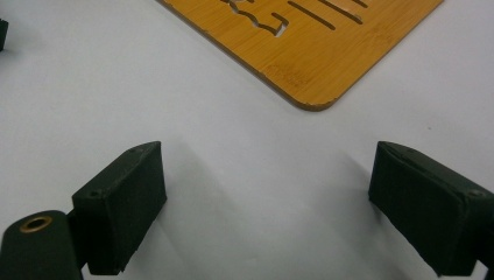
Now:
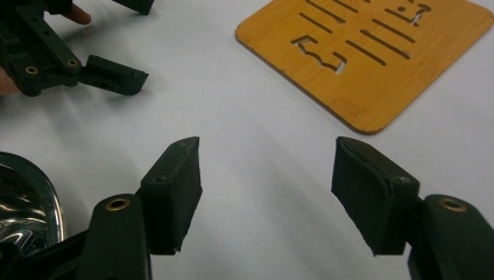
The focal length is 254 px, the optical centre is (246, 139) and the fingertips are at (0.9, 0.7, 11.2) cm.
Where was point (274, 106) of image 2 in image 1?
[191, 74]
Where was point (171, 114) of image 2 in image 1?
[43, 83]
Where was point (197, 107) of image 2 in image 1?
[83, 74]
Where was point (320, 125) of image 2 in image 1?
[251, 97]
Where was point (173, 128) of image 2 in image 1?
[42, 102]
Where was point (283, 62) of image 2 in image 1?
[208, 21]
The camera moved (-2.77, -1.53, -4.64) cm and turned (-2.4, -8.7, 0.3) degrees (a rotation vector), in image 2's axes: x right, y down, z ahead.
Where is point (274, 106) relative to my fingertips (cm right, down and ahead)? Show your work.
Same point in image 1: (191, 74)
Lens distortion: small
Corrected for the turn = (191, 74) rotated by (2.4, 8.7, -0.3) degrees = (230, 64)
Parallax in x = 230 - 274 = -44 px
Pixels from centre = 230 - 246 = -16 px
Depth = (focal length · move right - pixels from centre · move ahead) / parallax = (254 · (-2.77) - (-16) · (-4.64)) / (-44) = (-703.58 - 74.24) / (-44) = -777.82 / (-44) = 17.7 cm
Right of the camera = (x - centre x) · depth / focal length = (274 - 246) · 17.7 / 254 = 2.0 cm
Down from the camera = (y - centre y) · depth / focal length = (106 - 139) · 17.7 / 254 = -2.3 cm
From the fingertips = (right, down, depth) - fingertips = (2.0, -2.3, 17.7) - (0.9, 0.7, 11.2) = (1.1, -3.0, 6.5) cm
Would closing now pinch that exact spot? no
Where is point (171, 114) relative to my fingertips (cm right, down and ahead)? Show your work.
Same point in image 1: (43, 83)
Lens distortion: small
Corrected for the turn = (43, 83) rotated by (2.4, 8.7, -0.3) degrees = (98, 79)
Parallax in x = 98 - 171 = -73 px
Pixels from centre = 98 - 246 = -148 px
Depth = (focal length · move right - pixels from centre · move ahead) / parallax = (254 · (-2.77) - (-148) · (-4.64)) / (-73) = (-703.58 - 686.72) / (-73) = -1390.3 / (-73) = 19.0 cm
Right of the camera = (x - centre x) · depth / focal length = (171 - 246) · 19.0 / 254 = -5.6 cm
Down from the camera = (y - centre y) · depth / focal length = (114 - 139) · 19.0 / 254 = -1.9 cm
From the fingertips = (right, down, depth) - fingertips = (-5.6, -1.9, 19.0) - (0.9, 0.7, 11.2) = (-6.5, -2.6, 7.8) cm
Would closing now pinch that exact spot? no
